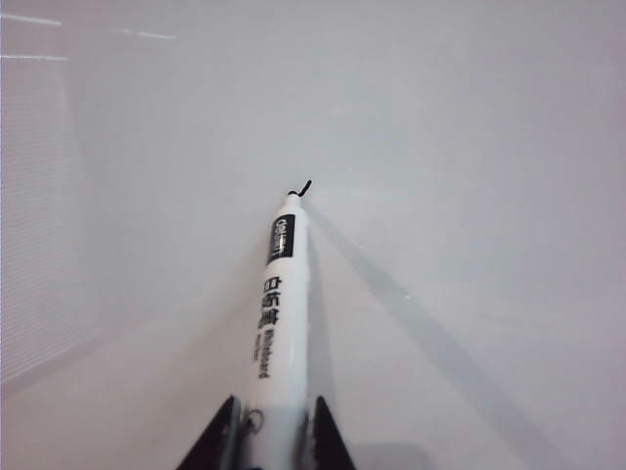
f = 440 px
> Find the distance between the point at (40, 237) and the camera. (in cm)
28.4
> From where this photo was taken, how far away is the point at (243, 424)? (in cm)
9.1
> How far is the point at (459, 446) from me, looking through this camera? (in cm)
19.5
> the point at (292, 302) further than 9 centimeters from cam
yes
